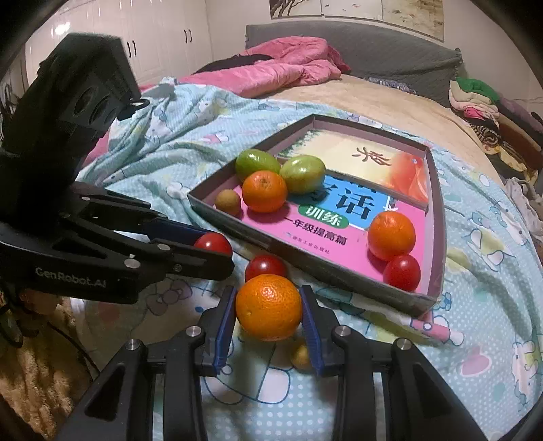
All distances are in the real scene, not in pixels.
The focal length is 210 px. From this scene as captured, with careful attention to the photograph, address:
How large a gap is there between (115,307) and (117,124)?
360mm

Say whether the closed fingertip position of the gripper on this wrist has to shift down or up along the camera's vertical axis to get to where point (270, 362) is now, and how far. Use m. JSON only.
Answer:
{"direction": "down", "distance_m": 0.047}

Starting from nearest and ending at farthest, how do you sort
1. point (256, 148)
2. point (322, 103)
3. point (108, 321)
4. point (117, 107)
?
point (117, 107) → point (108, 321) → point (256, 148) → point (322, 103)

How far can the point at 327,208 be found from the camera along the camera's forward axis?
0.199 meters

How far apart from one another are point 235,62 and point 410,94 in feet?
4.133

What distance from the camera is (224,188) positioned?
222 mm

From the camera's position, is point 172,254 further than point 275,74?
No

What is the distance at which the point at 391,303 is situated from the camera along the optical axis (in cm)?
11.5

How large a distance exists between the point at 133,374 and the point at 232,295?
68mm

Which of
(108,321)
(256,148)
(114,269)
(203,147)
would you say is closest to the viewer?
(114,269)

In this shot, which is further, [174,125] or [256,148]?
[174,125]

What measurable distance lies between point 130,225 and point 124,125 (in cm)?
31.9

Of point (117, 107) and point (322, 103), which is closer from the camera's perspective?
point (117, 107)

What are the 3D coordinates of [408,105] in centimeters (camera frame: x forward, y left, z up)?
(61.7, -60.4, 57.5)

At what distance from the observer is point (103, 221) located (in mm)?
112

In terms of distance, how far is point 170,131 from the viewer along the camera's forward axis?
13.63 inches

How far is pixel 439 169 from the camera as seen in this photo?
0.257 metres

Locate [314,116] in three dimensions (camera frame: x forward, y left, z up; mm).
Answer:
(338, -84, 228)

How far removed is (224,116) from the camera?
1.406 ft

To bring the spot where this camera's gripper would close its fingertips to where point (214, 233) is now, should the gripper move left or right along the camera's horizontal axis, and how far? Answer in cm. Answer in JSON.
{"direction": "left", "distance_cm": 3.9}

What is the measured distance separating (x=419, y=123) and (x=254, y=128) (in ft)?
1.724

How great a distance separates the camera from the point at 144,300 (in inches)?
5.80

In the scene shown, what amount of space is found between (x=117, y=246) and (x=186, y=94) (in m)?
0.505

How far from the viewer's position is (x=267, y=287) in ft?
0.337

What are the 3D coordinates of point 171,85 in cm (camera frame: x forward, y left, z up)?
(35.1, 23.1, 35.9)

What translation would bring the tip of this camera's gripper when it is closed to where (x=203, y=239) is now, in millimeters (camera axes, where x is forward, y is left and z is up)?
(9, 46, 35)

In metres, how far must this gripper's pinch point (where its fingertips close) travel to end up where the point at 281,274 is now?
0.019
